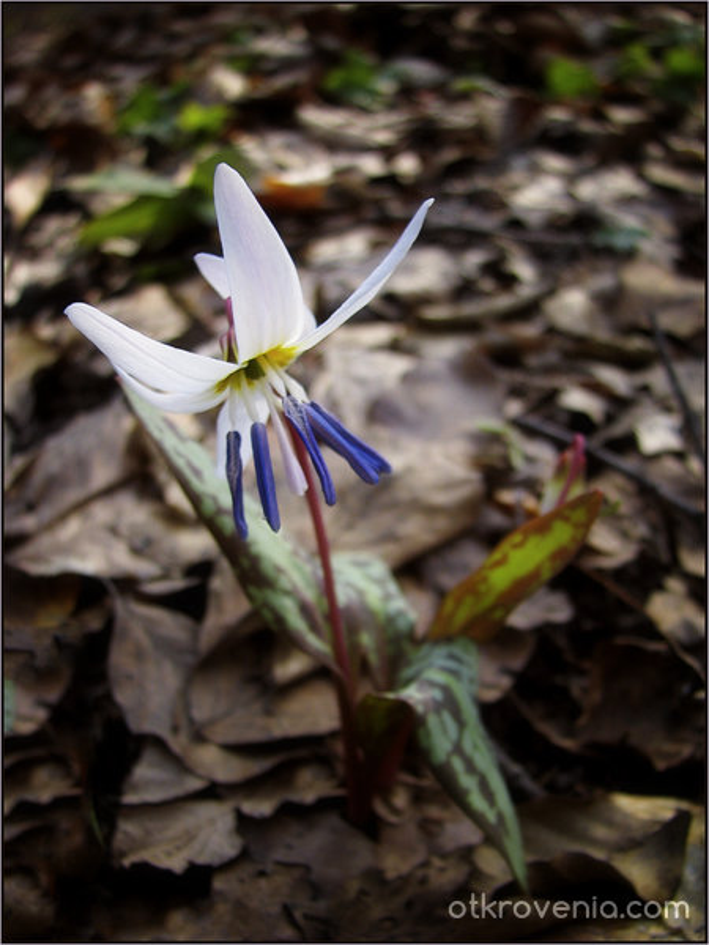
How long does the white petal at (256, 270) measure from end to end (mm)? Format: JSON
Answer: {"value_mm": 30}
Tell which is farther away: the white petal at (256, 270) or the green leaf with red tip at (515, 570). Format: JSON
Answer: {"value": "green leaf with red tip"}
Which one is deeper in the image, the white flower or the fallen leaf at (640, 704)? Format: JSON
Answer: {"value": "fallen leaf"}
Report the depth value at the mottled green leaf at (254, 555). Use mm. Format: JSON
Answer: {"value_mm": 217}
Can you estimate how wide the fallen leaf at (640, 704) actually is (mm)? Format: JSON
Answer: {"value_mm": 32}
